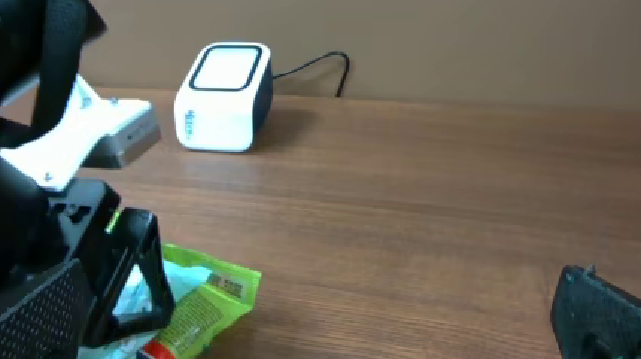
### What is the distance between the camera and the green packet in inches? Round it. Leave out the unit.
12

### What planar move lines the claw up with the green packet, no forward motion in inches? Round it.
left: 3, then down: 6

